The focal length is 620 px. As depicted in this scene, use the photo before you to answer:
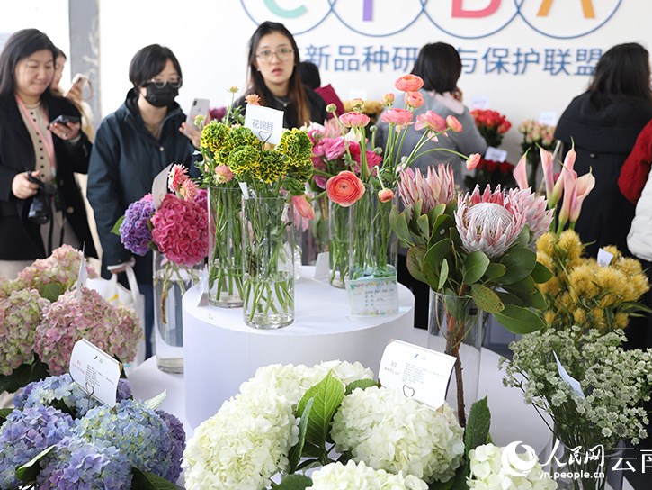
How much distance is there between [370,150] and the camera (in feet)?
4.63

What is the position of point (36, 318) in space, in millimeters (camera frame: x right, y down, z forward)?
(-579, 146, 1236)

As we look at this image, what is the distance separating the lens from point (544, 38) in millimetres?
4069

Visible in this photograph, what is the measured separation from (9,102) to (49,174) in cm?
32

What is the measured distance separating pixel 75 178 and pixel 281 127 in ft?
6.07

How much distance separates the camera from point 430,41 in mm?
4128

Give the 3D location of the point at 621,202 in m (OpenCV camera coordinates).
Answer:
(1.38, -0.20, 2.93)

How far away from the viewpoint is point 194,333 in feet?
4.06

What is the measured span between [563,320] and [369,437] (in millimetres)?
629

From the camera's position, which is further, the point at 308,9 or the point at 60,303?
the point at 308,9

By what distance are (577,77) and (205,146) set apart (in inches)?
142

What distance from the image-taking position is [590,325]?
3.90 feet

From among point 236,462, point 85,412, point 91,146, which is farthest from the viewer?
point 91,146

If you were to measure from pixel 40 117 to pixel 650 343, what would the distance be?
2.73 meters

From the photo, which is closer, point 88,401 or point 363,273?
point 88,401

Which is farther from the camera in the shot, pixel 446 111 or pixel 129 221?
pixel 446 111

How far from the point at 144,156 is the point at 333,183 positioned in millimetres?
1464

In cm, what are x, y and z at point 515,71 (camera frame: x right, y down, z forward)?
(125, -114, 413)

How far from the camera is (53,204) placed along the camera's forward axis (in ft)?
8.36

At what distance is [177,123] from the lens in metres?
2.51

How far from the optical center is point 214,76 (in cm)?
422

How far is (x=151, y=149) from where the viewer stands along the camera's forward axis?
8.01 feet

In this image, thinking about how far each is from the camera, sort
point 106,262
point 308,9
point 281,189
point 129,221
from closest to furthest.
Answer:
point 281,189 < point 129,221 < point 106,262 < point 308,9
